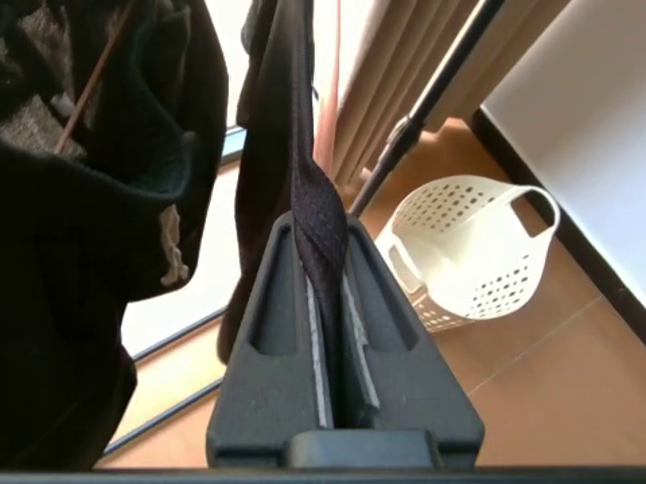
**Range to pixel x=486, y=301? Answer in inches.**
Close to 49.9 in.

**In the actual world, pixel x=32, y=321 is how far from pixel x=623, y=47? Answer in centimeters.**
Close to 159.4 cm.

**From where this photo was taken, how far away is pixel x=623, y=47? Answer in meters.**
1.298 m from the camera.

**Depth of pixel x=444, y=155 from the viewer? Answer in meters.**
1.711 m or so.

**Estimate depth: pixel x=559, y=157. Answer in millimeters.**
1584 mm from the camera.

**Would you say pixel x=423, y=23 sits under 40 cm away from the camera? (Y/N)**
N.

